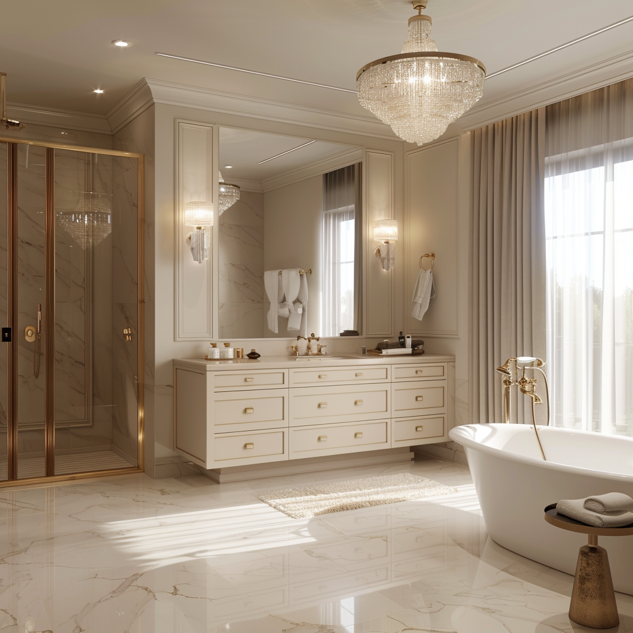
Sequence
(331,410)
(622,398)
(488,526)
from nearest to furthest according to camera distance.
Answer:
(488,526) → (622,398) → (331,410)

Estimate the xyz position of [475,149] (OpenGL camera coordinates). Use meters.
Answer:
(1.20, 1.26, -4.73)

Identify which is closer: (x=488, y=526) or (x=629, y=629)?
(x=629, y=629)

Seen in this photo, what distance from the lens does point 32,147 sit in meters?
4.21

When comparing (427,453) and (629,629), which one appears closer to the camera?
(629,629)

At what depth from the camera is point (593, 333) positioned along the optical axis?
3.89m

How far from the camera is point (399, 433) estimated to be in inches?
185

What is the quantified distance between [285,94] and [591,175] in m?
2.19

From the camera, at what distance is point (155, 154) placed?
14.3ft

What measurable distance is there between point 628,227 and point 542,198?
25.4 inches

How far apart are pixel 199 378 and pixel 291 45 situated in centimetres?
214

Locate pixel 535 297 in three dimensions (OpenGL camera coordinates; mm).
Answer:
(1488, 133, -4242)

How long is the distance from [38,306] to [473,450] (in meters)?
3.00

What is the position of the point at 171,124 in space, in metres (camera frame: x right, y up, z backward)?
(-1.03, 1.36, -4.43)

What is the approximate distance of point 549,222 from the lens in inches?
165

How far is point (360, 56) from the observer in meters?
3.90

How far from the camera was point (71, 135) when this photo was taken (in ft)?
16.3

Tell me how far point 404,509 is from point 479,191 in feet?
7.91

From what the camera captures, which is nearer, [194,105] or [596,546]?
[596,546]

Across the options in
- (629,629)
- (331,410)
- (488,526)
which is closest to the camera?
(629,629)

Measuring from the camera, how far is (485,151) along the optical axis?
183 inches

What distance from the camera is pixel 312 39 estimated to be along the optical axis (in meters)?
3.64

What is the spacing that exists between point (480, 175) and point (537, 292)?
104cm
